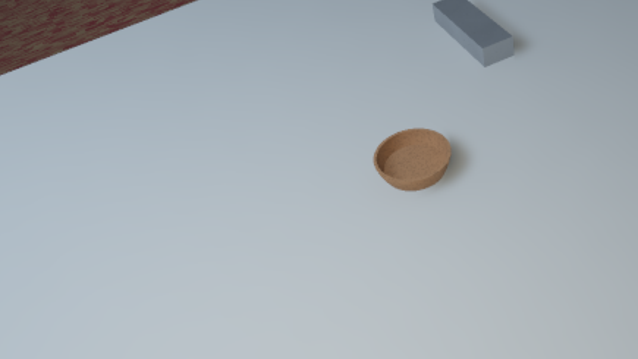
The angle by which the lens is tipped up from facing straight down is 48 degrees.
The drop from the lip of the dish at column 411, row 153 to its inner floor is 14 millimeters.
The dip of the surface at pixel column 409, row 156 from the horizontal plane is 0 degrees.
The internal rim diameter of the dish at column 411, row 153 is 63 millimeters.
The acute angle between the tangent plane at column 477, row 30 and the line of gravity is 89 degrees.
